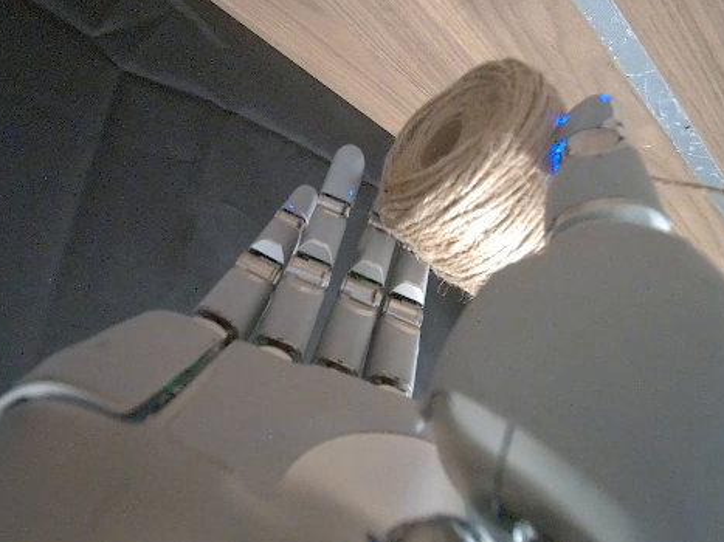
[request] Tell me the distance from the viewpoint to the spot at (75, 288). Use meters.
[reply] 0.32 meters
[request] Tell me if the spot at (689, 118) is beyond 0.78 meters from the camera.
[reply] no
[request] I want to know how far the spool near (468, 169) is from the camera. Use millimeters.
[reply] 104 millimeters
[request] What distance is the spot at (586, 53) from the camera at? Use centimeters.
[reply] 30 centimeters
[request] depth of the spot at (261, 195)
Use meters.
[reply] 0.40 meters
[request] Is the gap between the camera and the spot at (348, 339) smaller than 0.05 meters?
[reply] no
